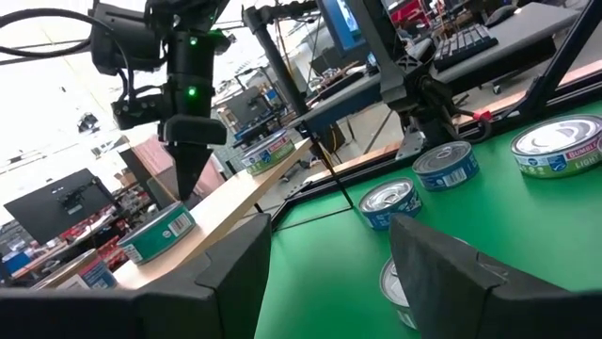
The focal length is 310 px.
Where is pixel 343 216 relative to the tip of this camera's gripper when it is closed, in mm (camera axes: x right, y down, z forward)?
(60, 57, 424)

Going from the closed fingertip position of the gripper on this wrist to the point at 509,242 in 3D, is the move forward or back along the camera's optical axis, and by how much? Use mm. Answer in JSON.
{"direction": "forward", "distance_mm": 174}

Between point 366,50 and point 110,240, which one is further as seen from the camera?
point 110,240

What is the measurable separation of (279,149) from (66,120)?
197.97 inches

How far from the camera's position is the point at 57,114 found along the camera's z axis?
4.141m

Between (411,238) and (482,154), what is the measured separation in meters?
0.439

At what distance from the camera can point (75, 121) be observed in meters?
4.269

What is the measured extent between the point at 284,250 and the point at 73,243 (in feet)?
9.589

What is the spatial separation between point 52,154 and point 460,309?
5263mm

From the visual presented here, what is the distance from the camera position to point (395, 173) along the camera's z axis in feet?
1.865

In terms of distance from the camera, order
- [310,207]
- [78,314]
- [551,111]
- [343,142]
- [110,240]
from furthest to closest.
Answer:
[343,142] > [110,240] > [310,207] > [551,111] > [78,314]

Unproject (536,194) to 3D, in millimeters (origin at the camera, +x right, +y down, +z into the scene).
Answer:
(246, 23, 319)

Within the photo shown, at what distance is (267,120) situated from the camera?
4480 millimetres

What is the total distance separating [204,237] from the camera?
301 mm

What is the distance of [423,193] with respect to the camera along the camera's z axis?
0.447 metres

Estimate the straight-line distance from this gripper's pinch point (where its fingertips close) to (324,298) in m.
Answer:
0.285

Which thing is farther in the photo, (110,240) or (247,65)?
(247,65)

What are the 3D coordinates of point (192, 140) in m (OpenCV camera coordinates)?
(-0.114, -0.032, 0.312)

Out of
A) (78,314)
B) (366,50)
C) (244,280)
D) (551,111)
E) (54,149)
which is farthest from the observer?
(54,149)

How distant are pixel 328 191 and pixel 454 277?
1.992 feet

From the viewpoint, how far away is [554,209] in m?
0.288

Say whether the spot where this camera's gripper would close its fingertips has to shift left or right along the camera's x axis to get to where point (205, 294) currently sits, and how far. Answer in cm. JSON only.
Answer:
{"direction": "left", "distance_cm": 2.8}

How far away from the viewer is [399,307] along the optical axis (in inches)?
10.03

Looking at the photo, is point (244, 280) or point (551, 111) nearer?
point (244, 280)

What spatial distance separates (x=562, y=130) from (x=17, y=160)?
5.294 m

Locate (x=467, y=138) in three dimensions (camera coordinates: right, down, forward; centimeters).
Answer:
(27.4, -5.6, 50.8)

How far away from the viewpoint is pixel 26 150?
3.925 metres
